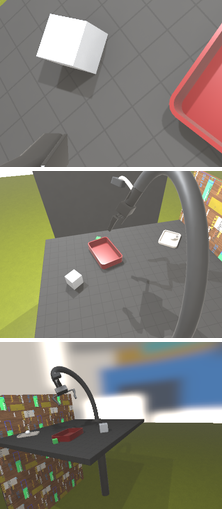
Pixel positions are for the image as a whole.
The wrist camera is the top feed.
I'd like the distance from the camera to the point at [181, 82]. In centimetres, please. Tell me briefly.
The camera is 34.0 centimeters from the point at [181, 82].
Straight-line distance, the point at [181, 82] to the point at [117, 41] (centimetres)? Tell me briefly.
My estimate is 11.5 centimeters.
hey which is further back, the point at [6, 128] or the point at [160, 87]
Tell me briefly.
The point at [6, 128] lies farther out.
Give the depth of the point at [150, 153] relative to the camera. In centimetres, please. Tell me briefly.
It's roughly 38.0 centimeters from the lens.
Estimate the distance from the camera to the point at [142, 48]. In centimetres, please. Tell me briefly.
I'd estimate 40.3 centimeters.
